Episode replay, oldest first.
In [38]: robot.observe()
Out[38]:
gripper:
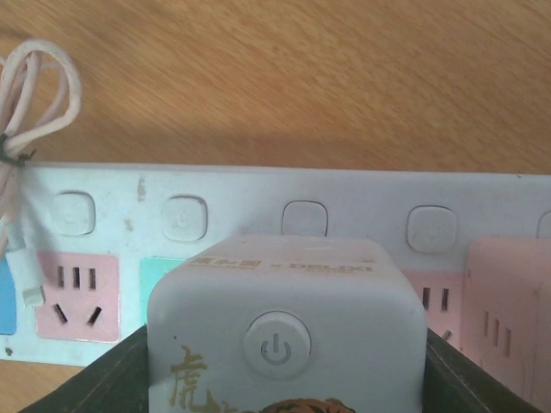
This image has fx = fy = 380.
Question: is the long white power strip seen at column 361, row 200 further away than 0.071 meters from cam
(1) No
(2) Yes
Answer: 2

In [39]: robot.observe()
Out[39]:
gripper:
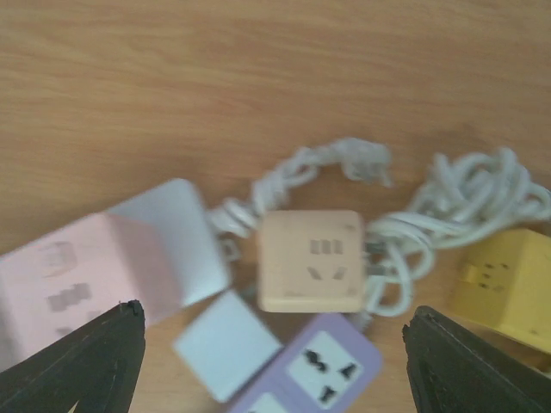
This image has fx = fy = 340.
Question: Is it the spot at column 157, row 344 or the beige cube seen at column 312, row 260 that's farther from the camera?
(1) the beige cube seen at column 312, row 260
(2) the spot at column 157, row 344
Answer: 2

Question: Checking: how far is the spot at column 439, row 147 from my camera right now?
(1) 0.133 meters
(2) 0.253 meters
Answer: 2

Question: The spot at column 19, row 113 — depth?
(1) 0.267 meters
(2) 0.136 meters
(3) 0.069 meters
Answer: 1

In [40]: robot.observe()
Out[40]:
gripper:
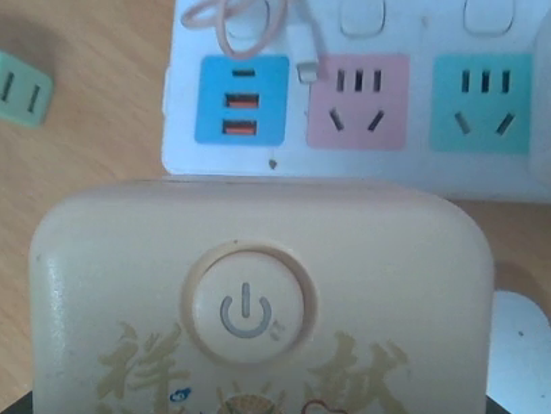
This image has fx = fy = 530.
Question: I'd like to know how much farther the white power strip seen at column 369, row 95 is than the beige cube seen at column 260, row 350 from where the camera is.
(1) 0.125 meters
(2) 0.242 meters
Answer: 1

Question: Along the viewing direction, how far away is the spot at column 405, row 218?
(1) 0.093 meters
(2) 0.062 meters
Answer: 2

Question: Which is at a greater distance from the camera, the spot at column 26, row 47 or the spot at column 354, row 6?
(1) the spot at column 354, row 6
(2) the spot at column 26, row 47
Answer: 2

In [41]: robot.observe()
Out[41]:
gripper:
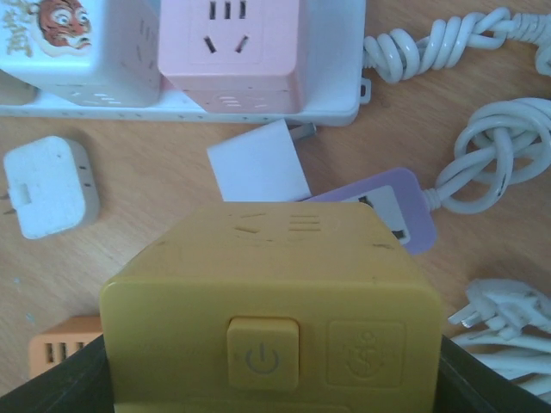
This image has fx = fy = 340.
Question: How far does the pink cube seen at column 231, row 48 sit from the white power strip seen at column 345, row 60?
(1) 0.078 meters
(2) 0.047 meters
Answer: 1

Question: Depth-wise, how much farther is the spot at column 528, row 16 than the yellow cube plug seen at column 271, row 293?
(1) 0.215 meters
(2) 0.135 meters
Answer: 2

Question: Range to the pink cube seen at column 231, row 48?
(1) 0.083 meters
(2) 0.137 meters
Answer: 2

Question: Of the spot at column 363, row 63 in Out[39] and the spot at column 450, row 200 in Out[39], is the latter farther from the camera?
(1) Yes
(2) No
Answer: 2

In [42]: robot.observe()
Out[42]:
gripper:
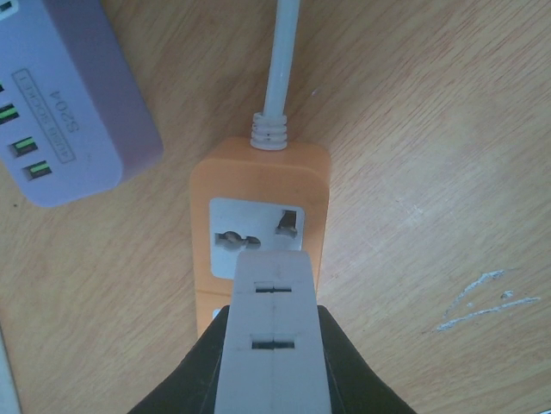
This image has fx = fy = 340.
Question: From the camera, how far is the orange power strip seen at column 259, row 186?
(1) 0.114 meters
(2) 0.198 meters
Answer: 1

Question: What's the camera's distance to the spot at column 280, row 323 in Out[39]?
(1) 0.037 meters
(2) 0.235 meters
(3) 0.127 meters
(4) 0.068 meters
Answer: 2

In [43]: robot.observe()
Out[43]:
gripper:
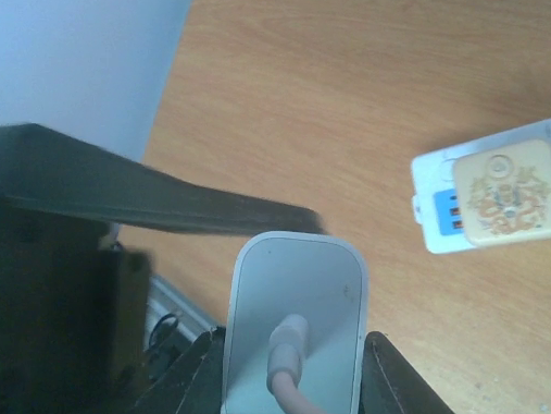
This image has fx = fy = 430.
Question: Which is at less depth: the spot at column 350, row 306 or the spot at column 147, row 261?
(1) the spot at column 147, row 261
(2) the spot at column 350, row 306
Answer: 2

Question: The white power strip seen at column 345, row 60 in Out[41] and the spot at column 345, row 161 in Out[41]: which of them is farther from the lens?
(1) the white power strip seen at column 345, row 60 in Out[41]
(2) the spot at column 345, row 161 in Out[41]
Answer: 2

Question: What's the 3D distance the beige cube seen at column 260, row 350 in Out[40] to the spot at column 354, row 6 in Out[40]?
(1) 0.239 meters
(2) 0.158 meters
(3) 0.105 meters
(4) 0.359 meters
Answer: 2

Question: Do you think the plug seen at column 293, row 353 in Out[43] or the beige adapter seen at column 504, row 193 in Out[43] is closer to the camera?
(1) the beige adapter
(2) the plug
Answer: 2

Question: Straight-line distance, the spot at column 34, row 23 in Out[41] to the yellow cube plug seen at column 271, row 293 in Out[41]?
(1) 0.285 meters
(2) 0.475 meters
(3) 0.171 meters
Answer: 3

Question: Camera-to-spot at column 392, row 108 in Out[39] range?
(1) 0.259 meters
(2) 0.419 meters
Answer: 1

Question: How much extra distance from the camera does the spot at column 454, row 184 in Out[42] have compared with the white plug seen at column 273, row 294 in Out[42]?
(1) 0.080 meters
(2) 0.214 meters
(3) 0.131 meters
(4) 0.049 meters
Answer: 4

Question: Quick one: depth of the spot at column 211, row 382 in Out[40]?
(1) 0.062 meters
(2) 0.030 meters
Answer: 1

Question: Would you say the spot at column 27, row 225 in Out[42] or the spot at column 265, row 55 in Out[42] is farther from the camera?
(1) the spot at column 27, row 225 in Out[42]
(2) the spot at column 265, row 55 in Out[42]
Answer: 1

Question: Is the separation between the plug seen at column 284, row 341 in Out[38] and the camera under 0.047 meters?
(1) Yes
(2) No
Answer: 2

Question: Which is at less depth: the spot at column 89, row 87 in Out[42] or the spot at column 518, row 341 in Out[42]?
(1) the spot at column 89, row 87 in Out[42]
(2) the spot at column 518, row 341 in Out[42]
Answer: 1

